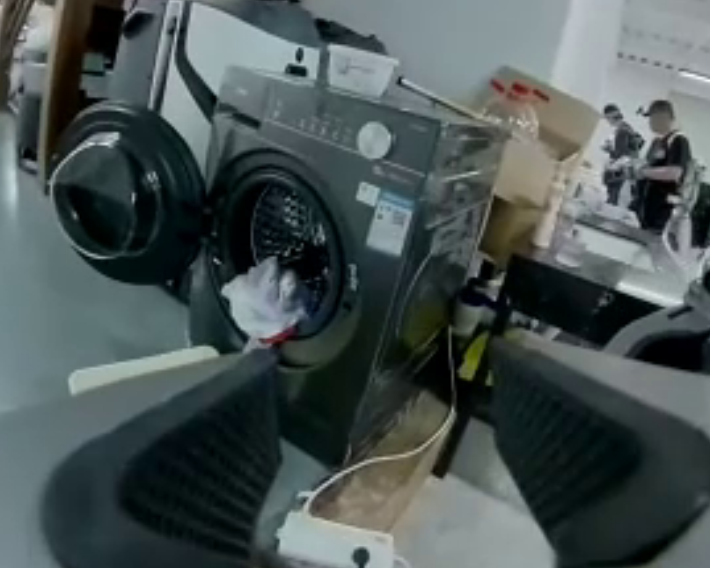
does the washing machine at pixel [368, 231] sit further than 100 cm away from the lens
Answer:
no
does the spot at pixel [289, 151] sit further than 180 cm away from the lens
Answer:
no
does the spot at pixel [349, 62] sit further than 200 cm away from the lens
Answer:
no
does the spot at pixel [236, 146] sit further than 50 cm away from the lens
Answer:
yes
